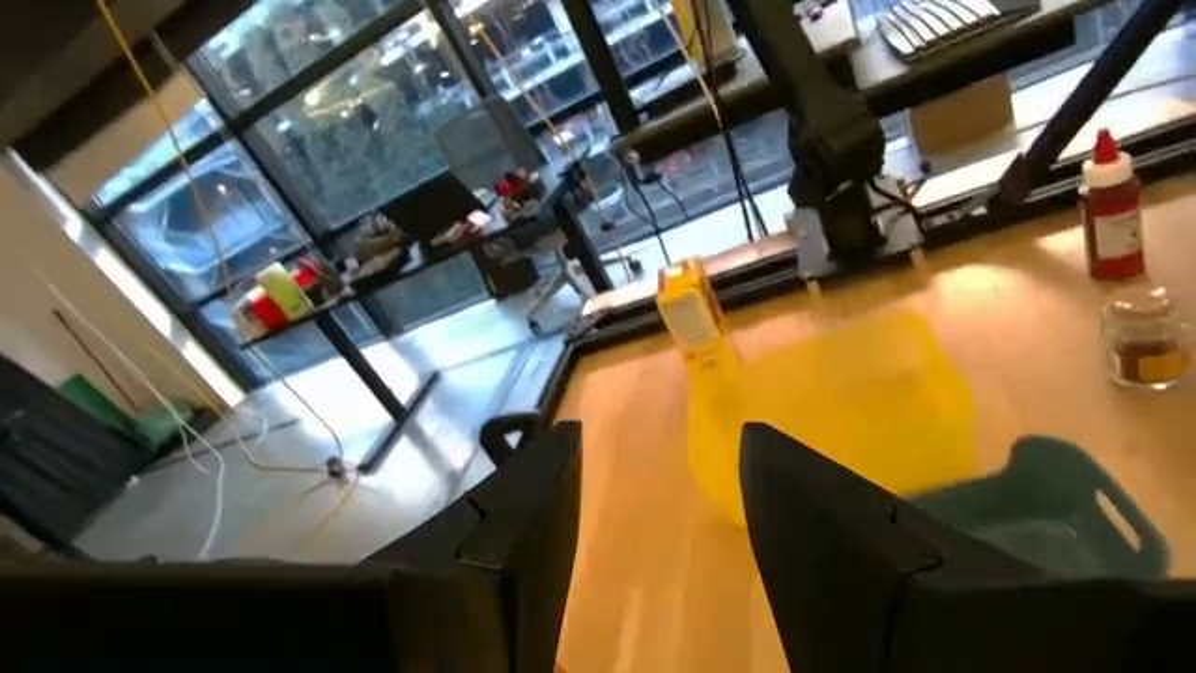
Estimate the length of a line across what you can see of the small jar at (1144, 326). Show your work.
True size ≈ 6.4 cm
Edge pixels: (1142, 289), (1148, 388)
Size in pixels = √((1148 - 1142)² + (388 - 289)²) = 99 px
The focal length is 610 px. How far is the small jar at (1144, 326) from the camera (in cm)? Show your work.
Distance = focal length × true size / size in pixels = 610 × 6.4 / 99 = 39.4 cm
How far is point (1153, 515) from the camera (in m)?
0.32
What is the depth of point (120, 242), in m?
3.94
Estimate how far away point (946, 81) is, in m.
0.93
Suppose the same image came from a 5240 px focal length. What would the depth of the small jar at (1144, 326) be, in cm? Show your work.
Distance = focal length × true size / size in pixels = 5240 × 6.4 / 99 = 338.7 cm
